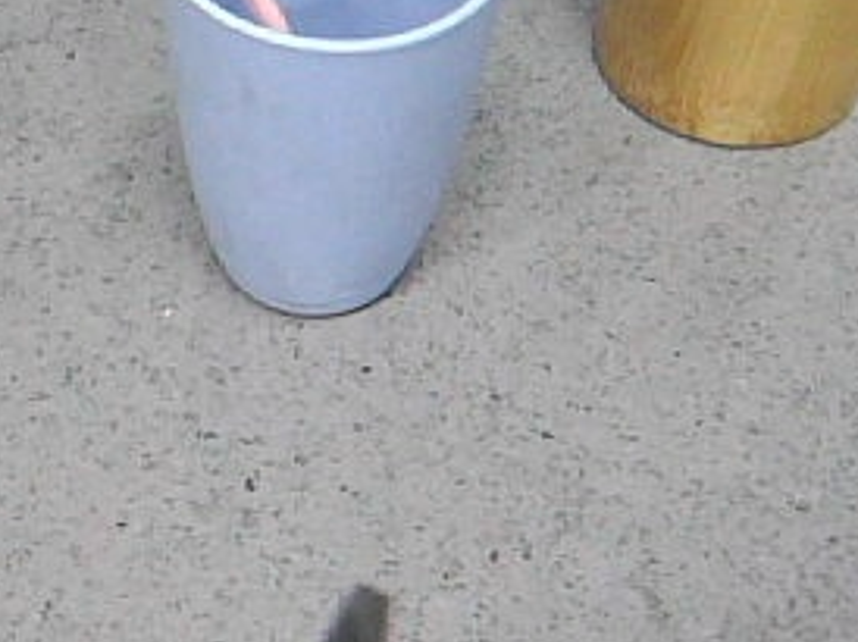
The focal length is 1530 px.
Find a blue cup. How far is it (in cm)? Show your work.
Location: (324, 126)
Endpoints: (173, 65), (480, 65)
Size in the image = 480 - 173 = 307 px
Physical size ≈ 6.8 cm
Distance from the camera = focal length · physical size / size in the image = 1530 · 6.8 / 307 = 33.9 cm
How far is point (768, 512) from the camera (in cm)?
37.8
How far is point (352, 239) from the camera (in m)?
0.375
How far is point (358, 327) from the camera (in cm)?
40.8
